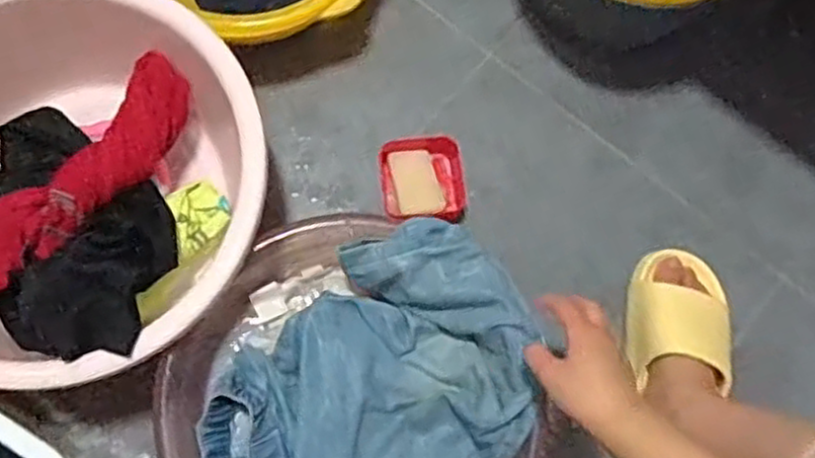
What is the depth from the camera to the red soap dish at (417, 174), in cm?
81.0
